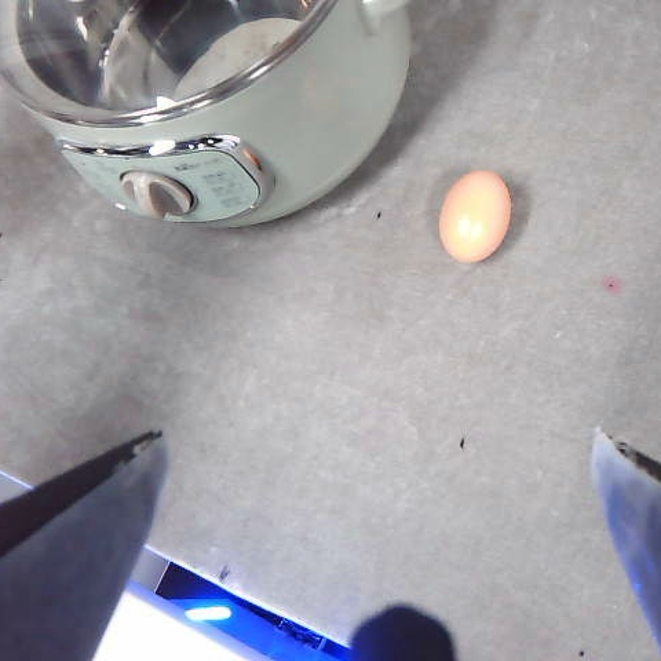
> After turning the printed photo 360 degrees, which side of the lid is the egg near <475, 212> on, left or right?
right
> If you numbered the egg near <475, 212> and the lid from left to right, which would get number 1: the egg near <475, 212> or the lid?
the lid
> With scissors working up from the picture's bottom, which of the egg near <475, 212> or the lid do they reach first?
the egg
